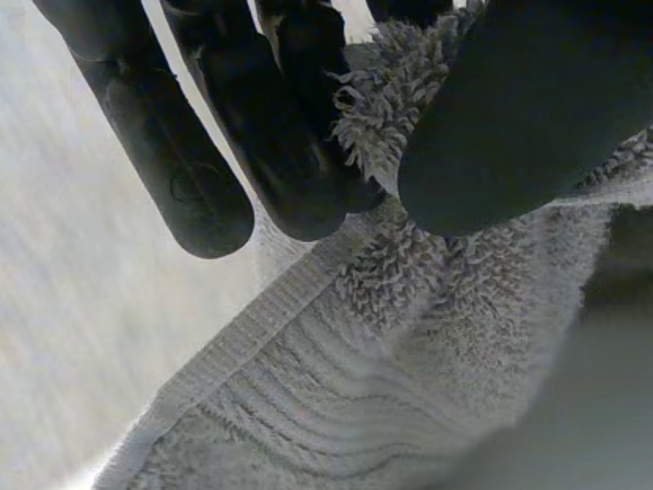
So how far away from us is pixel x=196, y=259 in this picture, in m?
~0.638m
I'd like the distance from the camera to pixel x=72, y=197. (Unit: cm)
~60.3cm
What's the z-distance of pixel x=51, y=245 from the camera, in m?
~0.600m
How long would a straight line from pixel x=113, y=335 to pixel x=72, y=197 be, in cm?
~13.8cm
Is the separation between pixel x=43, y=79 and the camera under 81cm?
yes
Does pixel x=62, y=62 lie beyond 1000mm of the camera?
no
